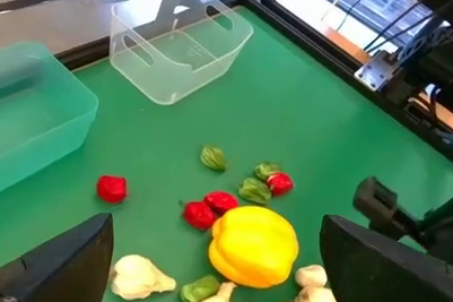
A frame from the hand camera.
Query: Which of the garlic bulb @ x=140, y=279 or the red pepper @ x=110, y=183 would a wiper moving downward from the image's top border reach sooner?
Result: the red pepper
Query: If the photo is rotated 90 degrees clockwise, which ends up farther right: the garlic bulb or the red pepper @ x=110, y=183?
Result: the red pepper
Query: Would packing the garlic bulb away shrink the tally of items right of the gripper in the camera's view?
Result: no
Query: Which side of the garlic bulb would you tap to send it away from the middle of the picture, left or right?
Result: right
